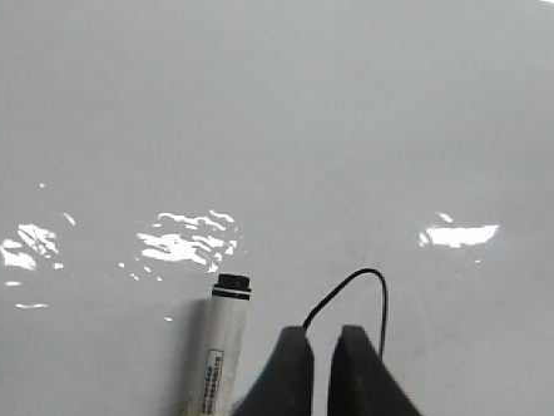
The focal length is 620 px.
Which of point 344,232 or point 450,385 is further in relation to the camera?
point 450,385

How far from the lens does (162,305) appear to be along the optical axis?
0.244 metres

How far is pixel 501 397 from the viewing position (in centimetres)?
32.2

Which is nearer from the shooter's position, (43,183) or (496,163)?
(43,183)

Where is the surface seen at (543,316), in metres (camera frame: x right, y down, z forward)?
(0.148, 0.060, 0.335)

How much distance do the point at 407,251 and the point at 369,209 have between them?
31mm

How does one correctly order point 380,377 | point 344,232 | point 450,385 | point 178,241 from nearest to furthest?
point 380,377, point 178,241, point 344,232, point 450,385

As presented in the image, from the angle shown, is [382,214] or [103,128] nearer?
[103,128]

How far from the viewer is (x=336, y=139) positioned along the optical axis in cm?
27.9

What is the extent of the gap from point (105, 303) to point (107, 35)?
9.9cm

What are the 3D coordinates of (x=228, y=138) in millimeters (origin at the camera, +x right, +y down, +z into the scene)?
(-20, -29, 256)

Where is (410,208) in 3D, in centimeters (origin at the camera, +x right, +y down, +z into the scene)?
(6.5, 0.0, 29.7)

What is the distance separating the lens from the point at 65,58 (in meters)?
0.229

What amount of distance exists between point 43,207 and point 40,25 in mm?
64

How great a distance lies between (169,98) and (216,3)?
0.045 meters

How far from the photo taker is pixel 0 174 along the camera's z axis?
22.0cm

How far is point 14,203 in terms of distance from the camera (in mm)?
222

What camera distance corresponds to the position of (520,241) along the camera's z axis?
1.079ft

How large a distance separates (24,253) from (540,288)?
0.260 meters

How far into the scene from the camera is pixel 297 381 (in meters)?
0.090

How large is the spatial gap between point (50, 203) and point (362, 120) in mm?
139

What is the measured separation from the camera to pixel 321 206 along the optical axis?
10.85 inches

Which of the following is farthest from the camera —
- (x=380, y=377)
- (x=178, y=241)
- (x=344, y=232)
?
(x=344, y=232)
